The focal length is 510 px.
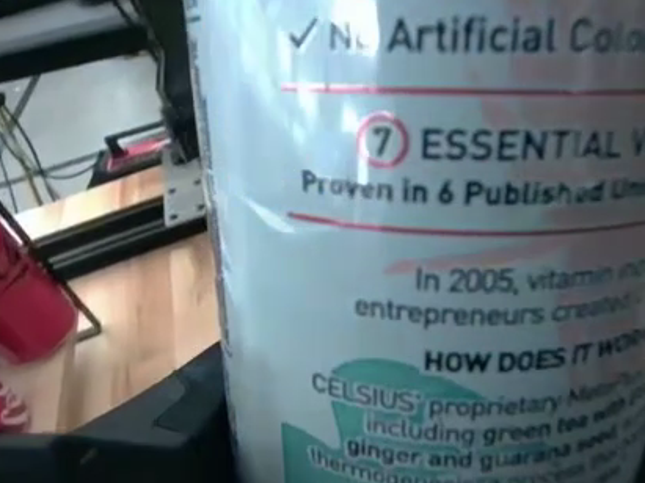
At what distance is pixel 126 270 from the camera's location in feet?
1.799

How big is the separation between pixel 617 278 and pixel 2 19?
109.8cm

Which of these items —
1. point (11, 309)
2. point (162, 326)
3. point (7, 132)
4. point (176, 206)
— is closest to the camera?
point (11, 309)

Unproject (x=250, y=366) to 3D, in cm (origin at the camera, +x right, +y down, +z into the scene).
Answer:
(-0.9, 1.5, 6.2)

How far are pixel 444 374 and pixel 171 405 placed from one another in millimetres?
35

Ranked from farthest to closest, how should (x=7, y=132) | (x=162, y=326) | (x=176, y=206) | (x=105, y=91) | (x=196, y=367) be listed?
(x=105, y=91) > (x=7, y=132) > (x=176, y=206) > (x=162, y=326) > (x=196, y=367)

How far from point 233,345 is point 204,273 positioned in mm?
466

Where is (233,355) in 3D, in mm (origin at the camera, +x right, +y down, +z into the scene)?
(-11, 14, 65)

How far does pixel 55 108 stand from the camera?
3.243m

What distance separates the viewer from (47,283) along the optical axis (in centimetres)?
40.8

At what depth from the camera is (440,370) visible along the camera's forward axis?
0.167 ft

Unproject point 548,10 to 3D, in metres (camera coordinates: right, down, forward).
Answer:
(0.019, -0.019, 0.041)

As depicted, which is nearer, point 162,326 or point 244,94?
point 244,94

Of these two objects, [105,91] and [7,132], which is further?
[105,91]

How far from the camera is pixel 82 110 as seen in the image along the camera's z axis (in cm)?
312.5

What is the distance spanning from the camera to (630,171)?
0.150ft

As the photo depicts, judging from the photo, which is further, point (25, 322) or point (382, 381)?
point (25, 322)

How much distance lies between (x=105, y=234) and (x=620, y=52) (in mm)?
606

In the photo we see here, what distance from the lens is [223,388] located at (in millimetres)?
71

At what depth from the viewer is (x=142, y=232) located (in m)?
0.566

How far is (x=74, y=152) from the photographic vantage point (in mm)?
2698

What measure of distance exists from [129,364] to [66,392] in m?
0.062

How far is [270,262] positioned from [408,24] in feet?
0.091
